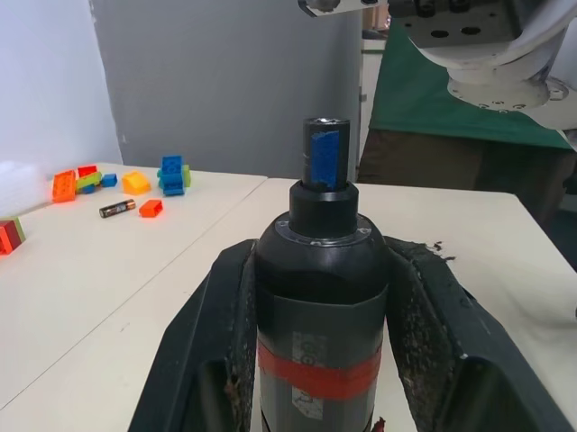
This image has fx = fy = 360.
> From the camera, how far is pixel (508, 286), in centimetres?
32.7 centimetres
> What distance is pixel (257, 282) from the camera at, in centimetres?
8.3 centimetres
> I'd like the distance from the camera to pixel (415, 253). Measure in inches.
3.0 inches
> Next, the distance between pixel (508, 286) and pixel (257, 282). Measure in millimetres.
324 millimetres
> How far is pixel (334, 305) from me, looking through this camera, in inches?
3.0 inches
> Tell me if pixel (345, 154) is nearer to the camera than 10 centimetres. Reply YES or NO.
YES
